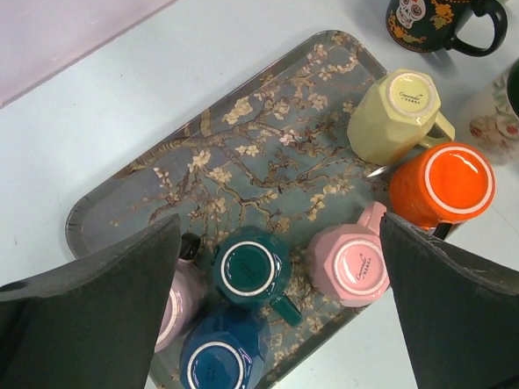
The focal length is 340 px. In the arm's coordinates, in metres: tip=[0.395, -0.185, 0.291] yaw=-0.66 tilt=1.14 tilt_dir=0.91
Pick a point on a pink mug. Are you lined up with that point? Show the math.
Pink mug: pixel (344, 253)
Where the gripper would land if it went straight down: (285, 247)
Error right in the picture ≈ 0.053 m
Error up in the picture ≈ -0.006 m
Picture right, in the arm's axes = (cos(yaw), sin(yaw)) = (cos(-0.66), sin(-0.66)) = (0.790, -0.613)
Picture up, in the arm's axes = (-sin(yaw), cos(yaw)) = (0.613, 0.790)
Move = error right × picture right + error up × picture up = 0.053 × (0.790, -0.613) + (-0.006) × (0.613, 0.790) = (0.038, -0.037) m
New position = tip + move = (0.395, -0.185) + (0.038, -0.037) = (0.433, -0.222) m
Distance to move = √(0.038² + (-0.037)²) = 0.053 m
Lined up (within 0.02 m)? 0.053 ≥ 0.02, so no
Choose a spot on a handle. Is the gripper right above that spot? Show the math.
Handle: pixel (483, 4)
Where the gripper would land if it went straight down: (285, 247)
Error right in the picture ≈ 0.225 m
Error up in the picture ≈ 0.265 m
Picture right, in the arm's axes = (cos(yaw), sin(yaw)) = (cos(-0.66), sin(-0.66)) = (0.790, -0.613)
Picture up, in the arm's axes = (-sin(yaw), cos(yaw)) = (0.613, 0.790)
Move = error right × picture right + error up × picture up = 0.225 × (0.790, -0.613) + 0.265 × (0.613, 0.790) = (0.340, 0.071) m
New position = tip + move = (0.395, -0.185) + (0.340, 0.071) = (0.735, -0.114) m
Distance to move = √(0.340² + 0.071²) = 0.347 m
Lined up (within 0.02 m)? 0.347 ≥ 0.02, so no
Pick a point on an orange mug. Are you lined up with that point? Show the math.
Orange mug: pixel (445, 184)
Where the gripper would land if it went straight down: (285, 247)
Error right in the picture ≈ 0.163 m
Error up in the picture ≈ 0.062 m
Picture right, in the arm's axes = (cos(yaw), sin(yaw)) = (cos(-0.66), sin(-0.66)) = (0.790, -0.613)
Picture up, in the arm's axes = (-sin(yaw), cos(yaw)) = (0.613, 0.790)
Move = error right × picture right + error up × picture up = 0.163 × (0.790, -0.613) + 0.062 × (0.613, 0.790) = (0.167, -0.051) m
New position = tip + move = (0.395, -0.185) + (0.167, -0.051) = (0.562, -0.236) m
Distance to move = √(0.167² + (-0.051)²) = 0.175 m
Lined up (within 0.02 m)? 0.175 ≥ 0.02, so no
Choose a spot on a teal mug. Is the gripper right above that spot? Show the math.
Teal mug: pixel (252, 261)
Where the gripper would land if it went straight down: (285, 247)
Error right in the picture ≈ -0.029 m
Error up in the picture ≈ -0.012 m
Picture right, in the arm's axes = (cos(yaw), sin(yaw)) = (cos(-0.66), sin(-0.66)) = (0.790, -0.613)
Picture up, in the arm's axes = (-sin(yaw), cos(yaw)) = (0.613, 0.790)
Move = error right × picture right + error up × picture up = -0.029 × (0.790, -0.613) + (-0.012) × (0.613, 0.790) = (-0.030, 0.008) m
New position = tip + move = (0.395, -0.185) + (-0.030, 0.008) = (0.365, -0.177) m
Distance to move = √((-0.030)² + 0.008²) = 0.031 m
Lined up (within 0.02 m)? 0.031 ≥ 0.02, so no
